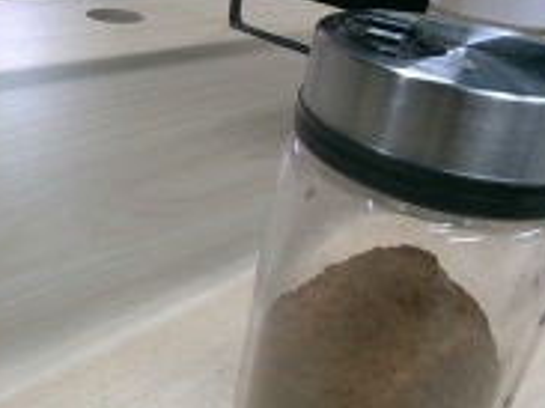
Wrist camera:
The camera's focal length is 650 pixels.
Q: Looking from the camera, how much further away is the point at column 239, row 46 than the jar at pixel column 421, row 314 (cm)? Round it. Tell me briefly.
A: The point at column 239, row 46 sits 41 cm further back.
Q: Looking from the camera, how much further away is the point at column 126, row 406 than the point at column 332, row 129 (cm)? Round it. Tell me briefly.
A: The point at column 126, row 406 sits 6 cm further back.
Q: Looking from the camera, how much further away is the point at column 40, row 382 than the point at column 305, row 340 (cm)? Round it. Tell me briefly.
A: The point at column 40, row 382 sits 4 cm further back.
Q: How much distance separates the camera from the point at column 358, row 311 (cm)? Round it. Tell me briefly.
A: 13 cm from the camera.
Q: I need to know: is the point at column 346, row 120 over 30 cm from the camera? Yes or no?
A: No.
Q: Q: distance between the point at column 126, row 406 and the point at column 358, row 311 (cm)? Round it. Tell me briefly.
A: They're about 9 cm apart.
